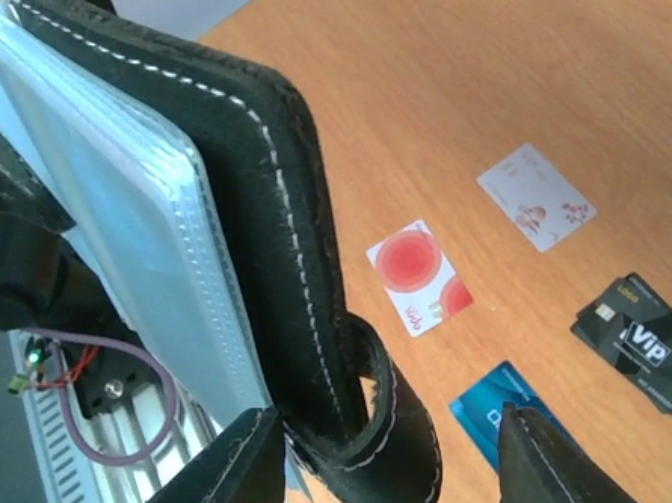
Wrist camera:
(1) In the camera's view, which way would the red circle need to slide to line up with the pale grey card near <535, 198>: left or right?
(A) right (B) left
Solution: A
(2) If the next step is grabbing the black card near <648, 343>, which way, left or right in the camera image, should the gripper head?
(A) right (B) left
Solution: A
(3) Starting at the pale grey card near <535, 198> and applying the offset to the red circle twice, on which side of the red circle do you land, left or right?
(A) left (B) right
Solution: A
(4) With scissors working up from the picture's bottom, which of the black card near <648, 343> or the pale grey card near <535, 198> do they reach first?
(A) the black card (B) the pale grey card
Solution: A
